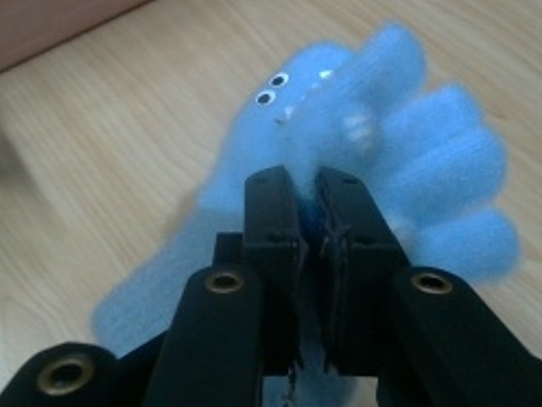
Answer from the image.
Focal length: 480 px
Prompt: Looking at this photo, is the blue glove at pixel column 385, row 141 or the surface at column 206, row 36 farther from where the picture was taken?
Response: The surface at column 206, row 36 sits farther back.

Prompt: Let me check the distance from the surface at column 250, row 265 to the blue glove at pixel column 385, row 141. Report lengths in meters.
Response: Approximately 0.057 meters.

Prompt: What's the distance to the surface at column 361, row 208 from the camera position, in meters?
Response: 0.087 meters from the camera.

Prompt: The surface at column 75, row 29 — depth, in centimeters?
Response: The camera is 30.8 centimeters from the surface at column 75, row 29.

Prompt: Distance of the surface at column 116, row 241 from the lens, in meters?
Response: Around 0.244 meters.

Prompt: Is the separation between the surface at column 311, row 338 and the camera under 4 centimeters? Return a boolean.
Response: False

